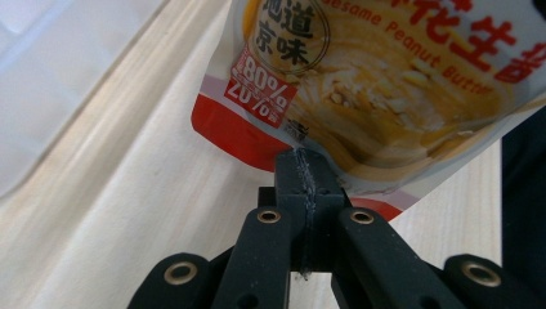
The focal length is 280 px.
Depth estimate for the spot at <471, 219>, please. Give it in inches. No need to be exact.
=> It's roughly 6 in from the lens.
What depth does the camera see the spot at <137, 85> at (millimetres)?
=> 146 mm.
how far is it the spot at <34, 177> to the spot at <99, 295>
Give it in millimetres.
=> roughly 61 mm
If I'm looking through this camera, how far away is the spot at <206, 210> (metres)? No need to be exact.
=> Roughly 0.13 m.
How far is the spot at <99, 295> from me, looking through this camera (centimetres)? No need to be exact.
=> Around 11 cm.
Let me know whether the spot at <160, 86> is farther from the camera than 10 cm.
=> yes
